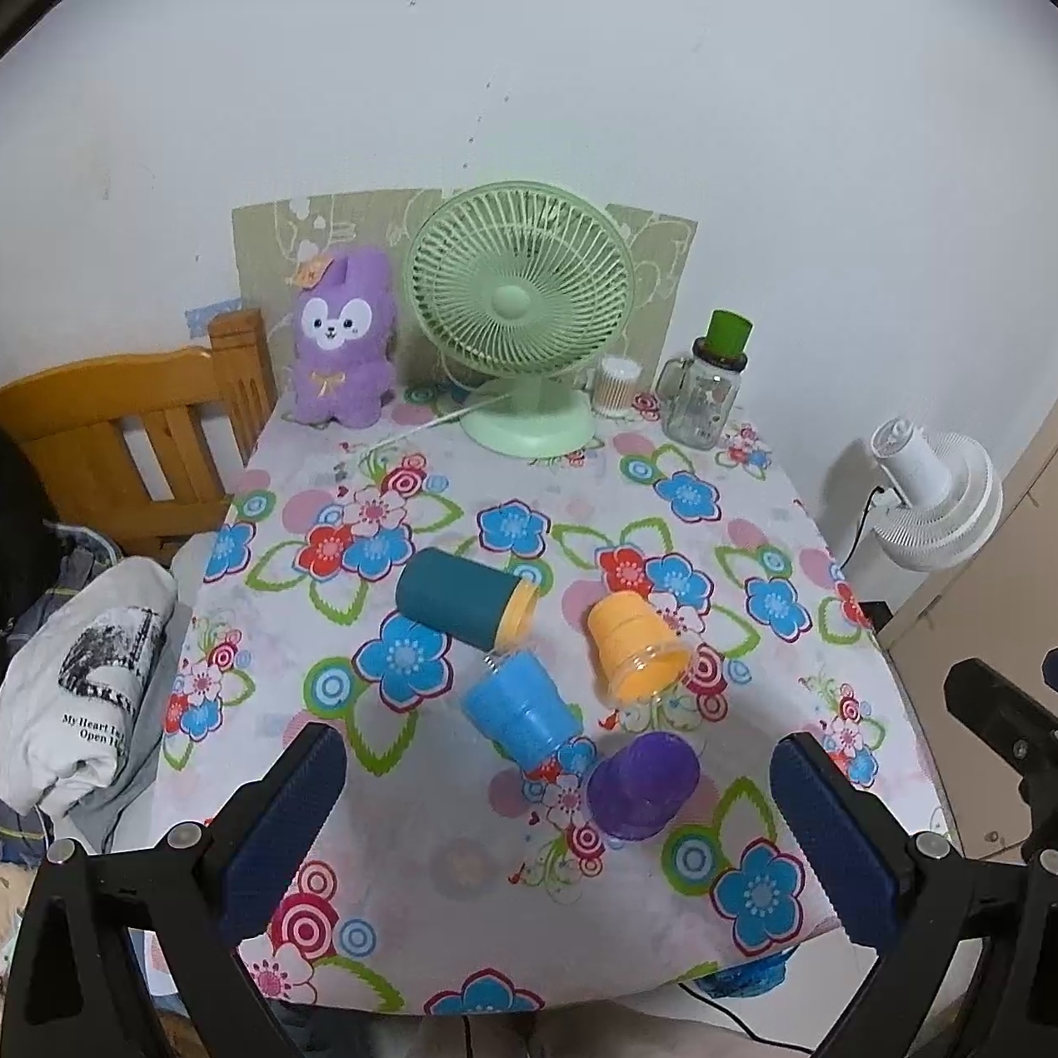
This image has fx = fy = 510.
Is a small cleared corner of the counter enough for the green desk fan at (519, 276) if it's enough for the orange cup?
no
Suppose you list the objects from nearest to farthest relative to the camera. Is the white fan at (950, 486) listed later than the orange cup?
yes
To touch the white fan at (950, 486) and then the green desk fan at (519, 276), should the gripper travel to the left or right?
left
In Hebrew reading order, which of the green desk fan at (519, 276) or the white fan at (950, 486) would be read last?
the green desk fan
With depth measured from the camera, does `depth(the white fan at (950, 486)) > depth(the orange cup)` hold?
yes
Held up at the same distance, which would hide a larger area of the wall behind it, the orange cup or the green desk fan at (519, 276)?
the green desk fan
